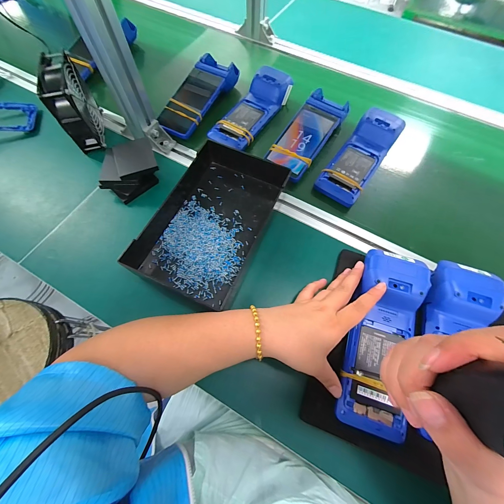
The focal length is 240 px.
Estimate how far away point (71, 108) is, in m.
0.43
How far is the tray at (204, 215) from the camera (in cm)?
40.0
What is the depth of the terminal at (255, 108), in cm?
50.9
